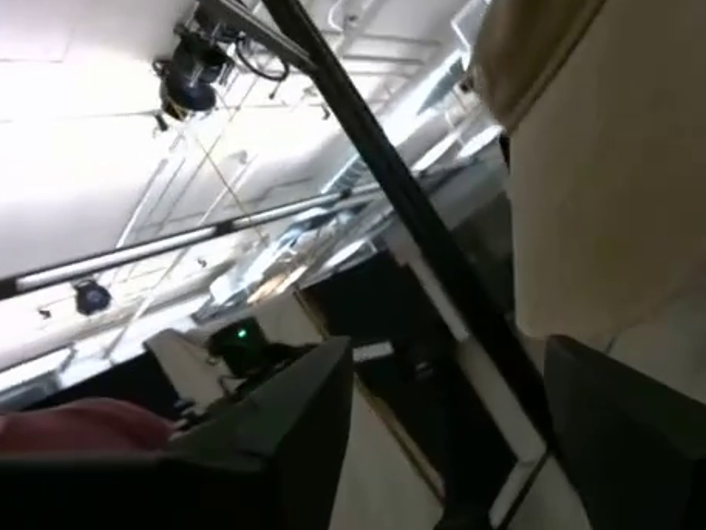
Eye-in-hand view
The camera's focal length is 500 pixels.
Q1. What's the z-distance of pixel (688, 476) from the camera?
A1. 5.6 centimeters

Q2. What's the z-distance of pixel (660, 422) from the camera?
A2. 6.3 centimeters

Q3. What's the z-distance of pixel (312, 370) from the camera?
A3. 8.6 centimeters

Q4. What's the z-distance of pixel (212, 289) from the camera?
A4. 504.7 centimeters

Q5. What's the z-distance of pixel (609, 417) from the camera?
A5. 7.4 centimeters

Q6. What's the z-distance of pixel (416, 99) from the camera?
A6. 443.3 centimeters

